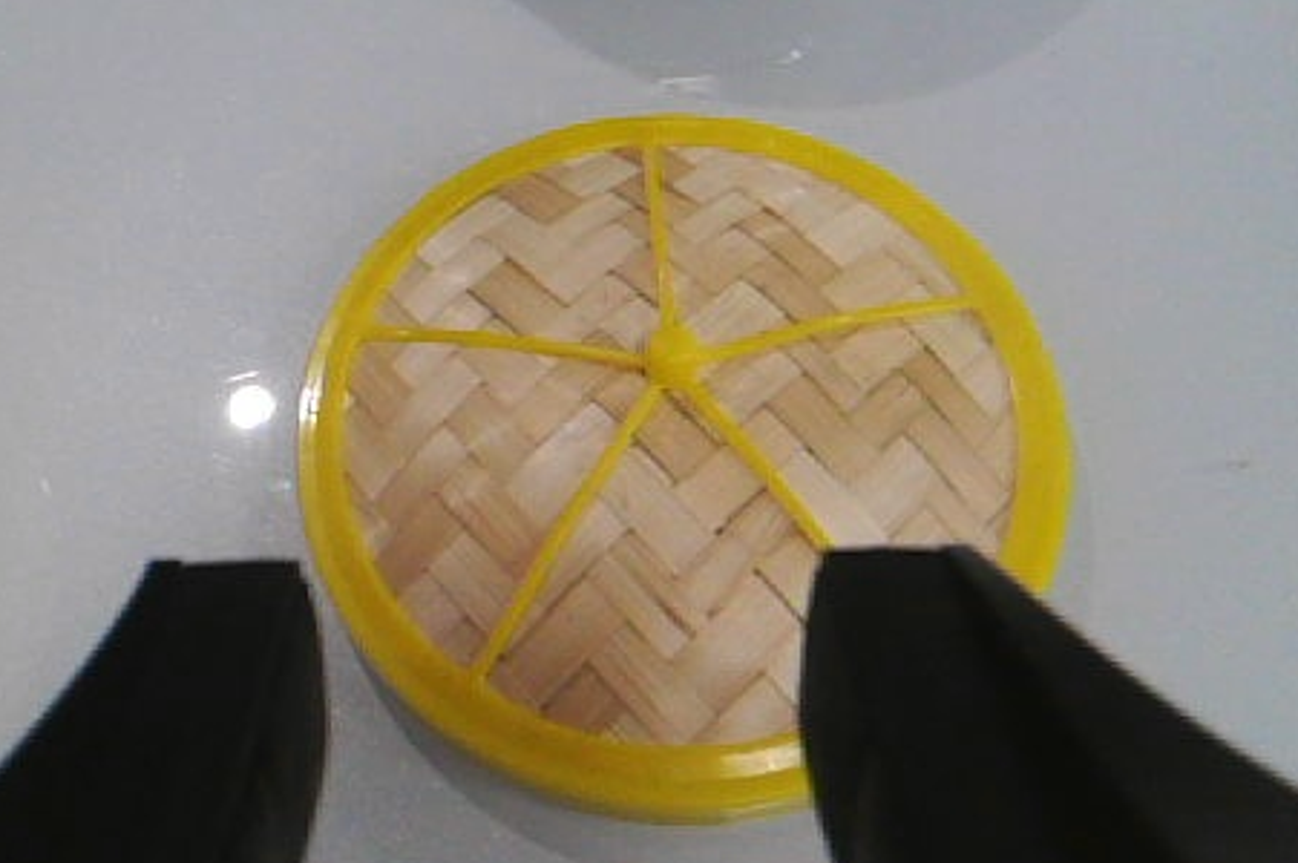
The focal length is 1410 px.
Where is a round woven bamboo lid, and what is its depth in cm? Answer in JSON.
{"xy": [666, 358], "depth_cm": 39.4}
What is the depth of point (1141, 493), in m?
0.407
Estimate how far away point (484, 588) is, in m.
0.378
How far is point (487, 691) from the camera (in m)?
0.367
